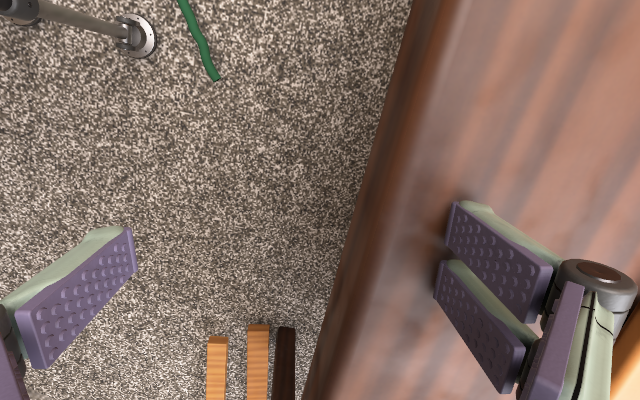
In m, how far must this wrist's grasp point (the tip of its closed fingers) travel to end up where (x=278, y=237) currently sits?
0.875

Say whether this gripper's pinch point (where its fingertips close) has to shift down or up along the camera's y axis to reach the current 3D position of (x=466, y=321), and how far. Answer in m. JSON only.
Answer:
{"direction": "down", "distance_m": 0.023}

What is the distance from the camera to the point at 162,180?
906mm

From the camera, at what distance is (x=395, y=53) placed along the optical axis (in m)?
0.830

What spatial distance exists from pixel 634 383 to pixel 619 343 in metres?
0.018

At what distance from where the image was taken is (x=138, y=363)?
1.124 meters

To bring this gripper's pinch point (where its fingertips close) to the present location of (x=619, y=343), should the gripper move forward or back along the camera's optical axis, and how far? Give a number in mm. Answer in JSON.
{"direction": "forward", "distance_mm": 24}

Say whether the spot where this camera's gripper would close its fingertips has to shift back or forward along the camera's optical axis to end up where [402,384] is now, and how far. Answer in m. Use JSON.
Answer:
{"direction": "forward", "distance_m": 0.031}

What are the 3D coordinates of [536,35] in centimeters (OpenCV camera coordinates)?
(7.2, -5.5, 10.8)

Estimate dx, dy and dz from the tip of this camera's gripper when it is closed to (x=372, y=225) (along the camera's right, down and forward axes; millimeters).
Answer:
(32, -9, 7)

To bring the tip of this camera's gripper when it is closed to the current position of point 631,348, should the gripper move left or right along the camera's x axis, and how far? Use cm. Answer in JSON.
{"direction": "right", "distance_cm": 15.3}

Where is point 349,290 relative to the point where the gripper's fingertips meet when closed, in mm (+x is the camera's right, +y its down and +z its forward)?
(24, 23, 22)

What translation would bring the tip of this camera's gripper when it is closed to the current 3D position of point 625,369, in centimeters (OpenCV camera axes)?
(15.1, 5.9, 2.1)

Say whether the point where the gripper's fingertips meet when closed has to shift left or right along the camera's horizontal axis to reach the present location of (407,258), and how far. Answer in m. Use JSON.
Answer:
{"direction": "right", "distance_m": 0.047}

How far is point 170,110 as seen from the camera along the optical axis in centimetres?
84.4

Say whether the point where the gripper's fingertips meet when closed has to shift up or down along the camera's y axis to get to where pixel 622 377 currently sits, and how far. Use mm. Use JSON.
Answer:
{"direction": "down", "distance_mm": 63}

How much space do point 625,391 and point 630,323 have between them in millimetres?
33

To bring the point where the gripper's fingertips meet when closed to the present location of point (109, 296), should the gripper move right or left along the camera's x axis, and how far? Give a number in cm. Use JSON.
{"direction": "left", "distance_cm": 5.9}

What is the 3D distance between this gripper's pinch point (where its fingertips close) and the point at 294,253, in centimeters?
89.9
